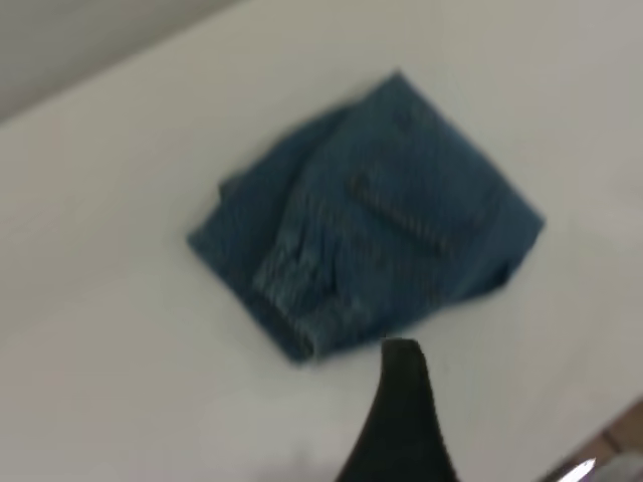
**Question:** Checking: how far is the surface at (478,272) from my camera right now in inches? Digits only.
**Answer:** 21.7

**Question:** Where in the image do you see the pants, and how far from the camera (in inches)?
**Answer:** (372,220), 21.7 inches

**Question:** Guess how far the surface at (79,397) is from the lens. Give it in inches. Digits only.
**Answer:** 21.4

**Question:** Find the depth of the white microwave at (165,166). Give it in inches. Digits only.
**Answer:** Not in frame.

